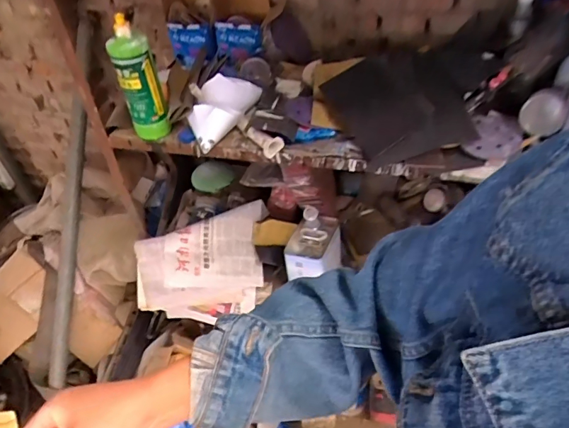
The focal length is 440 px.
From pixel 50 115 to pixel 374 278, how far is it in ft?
4.949

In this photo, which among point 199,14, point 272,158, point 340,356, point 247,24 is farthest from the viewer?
point 199,14

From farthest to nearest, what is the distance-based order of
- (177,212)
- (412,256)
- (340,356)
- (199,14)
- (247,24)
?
(177,212)
(199,14)
(247,24)
(340,356)
(412,256)

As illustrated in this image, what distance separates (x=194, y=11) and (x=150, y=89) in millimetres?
473

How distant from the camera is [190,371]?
375 mm

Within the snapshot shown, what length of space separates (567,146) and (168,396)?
34.7cm

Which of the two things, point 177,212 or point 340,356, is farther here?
point 177,212

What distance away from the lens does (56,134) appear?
158.3 cm

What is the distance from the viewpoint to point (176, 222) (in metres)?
1.427

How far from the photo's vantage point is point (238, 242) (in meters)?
1.244

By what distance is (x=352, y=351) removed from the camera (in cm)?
38.6

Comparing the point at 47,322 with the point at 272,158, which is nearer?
the point at 272,158

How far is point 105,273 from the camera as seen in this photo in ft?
4.508

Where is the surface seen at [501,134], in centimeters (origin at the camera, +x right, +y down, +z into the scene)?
(43.1, -15.8, 86.9)

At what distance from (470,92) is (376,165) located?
0.836 ft

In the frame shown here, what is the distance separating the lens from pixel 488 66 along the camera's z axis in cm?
94.1

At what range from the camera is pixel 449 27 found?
122.3 centimetres

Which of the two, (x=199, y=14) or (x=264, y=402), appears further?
(x=199, y=14)

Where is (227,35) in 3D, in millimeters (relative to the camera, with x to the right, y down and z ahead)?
(-160, -498, 1223)

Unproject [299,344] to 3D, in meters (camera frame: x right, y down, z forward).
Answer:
(0.014, 0.121, 0.404)

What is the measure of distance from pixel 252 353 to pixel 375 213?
1.099 metres

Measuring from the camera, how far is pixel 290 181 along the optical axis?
1.284 metres

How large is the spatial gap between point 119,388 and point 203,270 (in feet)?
2.707
